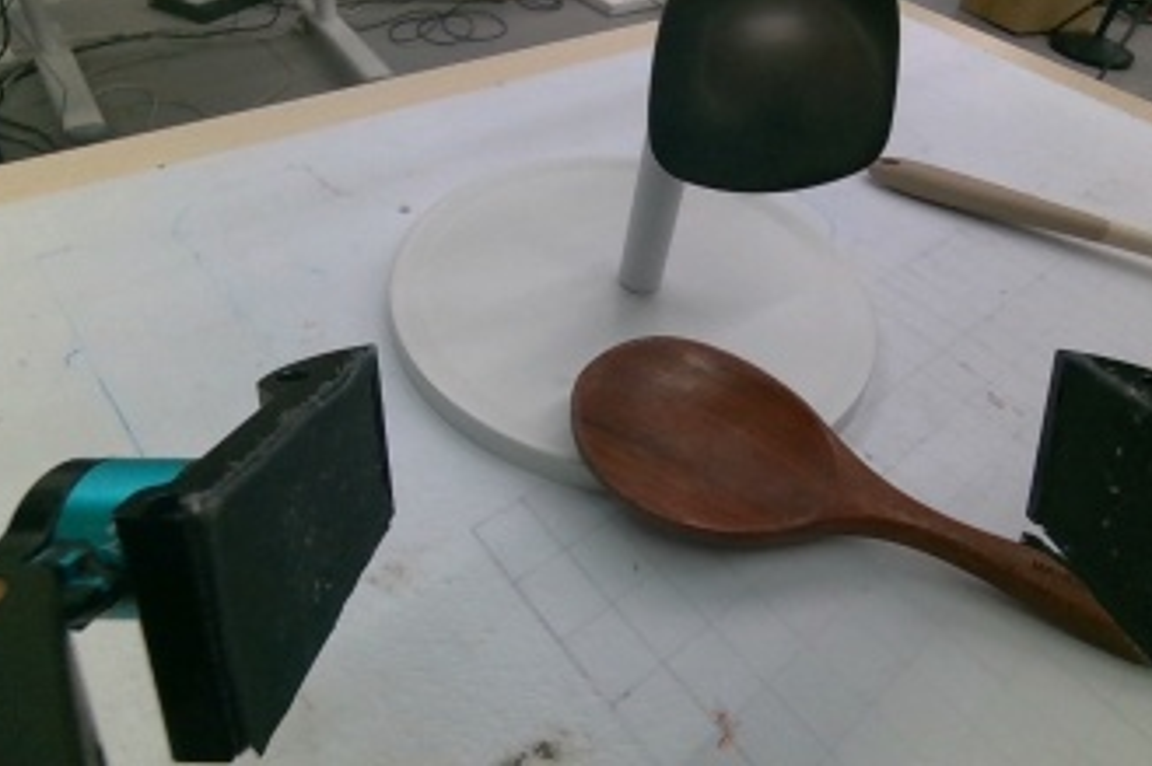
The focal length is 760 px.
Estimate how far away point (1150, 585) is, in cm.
7.8
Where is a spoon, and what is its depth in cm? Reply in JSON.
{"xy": [709, 445], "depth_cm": 25.8}
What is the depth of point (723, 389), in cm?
27.1
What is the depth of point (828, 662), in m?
0.229
